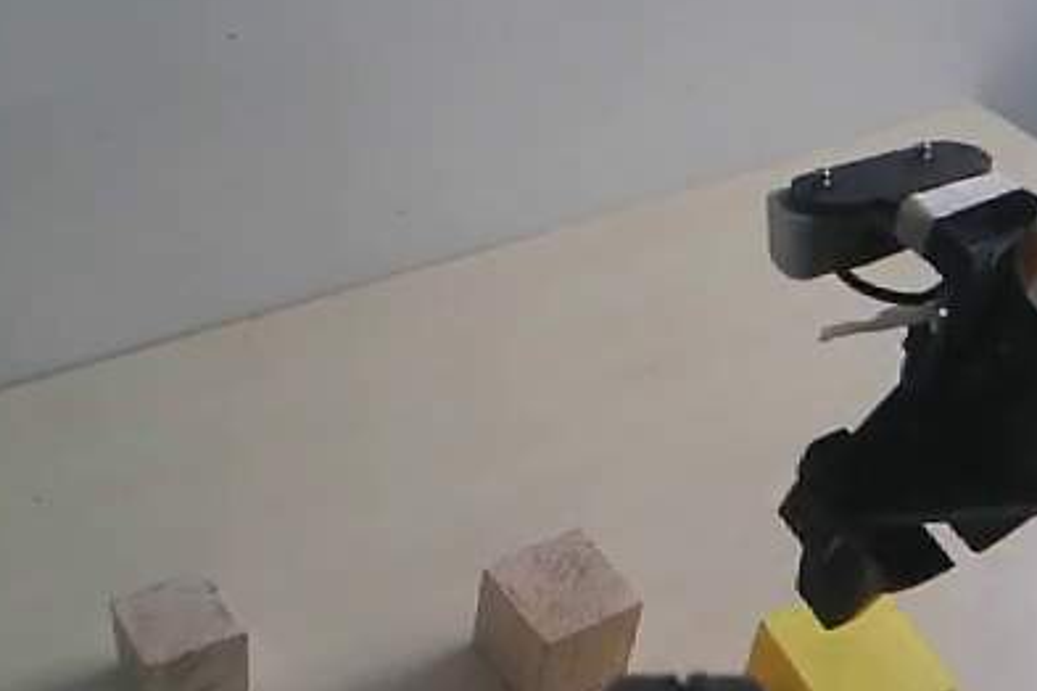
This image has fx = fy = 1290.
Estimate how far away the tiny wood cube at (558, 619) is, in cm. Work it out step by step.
Actual span: about 6.9 cm
Edges: (492, 667), (620, 575)
Span in pixels = sqrt((620 - 492)^2 + (667 - 575)^2) = 158 px
Depth = focal length * actual span / span in pixels = 1290 * 6.9 / 158 = 56.3 cm
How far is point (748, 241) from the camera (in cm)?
86.9
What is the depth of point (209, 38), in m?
0.609
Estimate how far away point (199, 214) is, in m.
0.661
